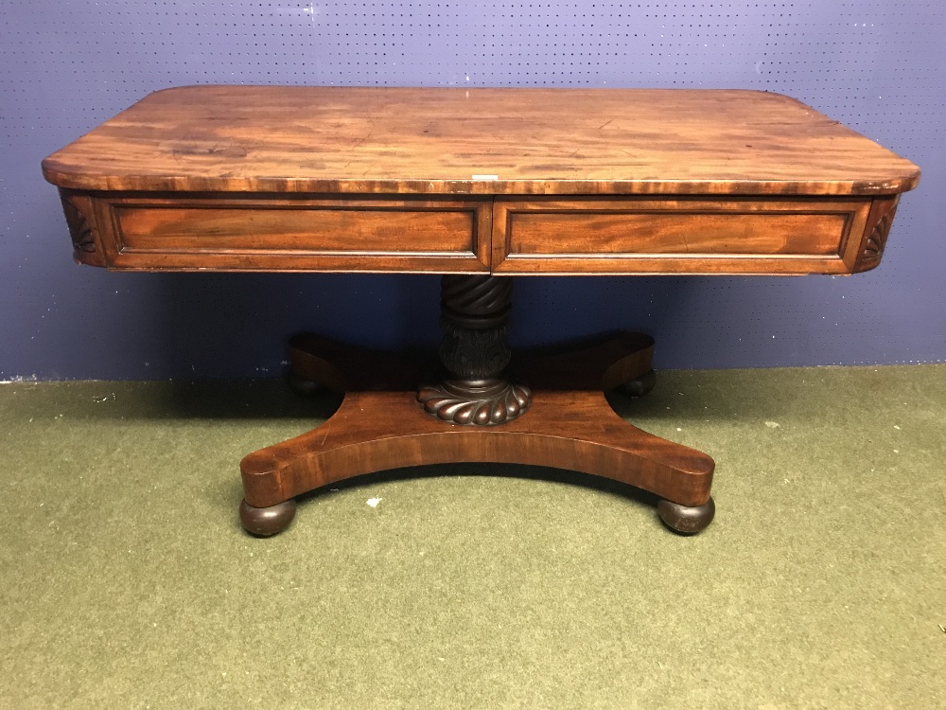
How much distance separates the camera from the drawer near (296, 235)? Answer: 1.91 m
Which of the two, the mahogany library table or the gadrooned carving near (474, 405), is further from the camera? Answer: the gadrooned carving
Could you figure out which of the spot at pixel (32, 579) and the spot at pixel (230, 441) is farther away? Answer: the spot at pixel (230, 441)
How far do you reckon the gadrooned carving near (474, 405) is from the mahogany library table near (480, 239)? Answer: 0.54 m
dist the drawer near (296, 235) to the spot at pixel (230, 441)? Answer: 0.74 m
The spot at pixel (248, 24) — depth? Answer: 2.36 m
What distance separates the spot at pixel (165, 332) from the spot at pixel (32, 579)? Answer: 0.72 m
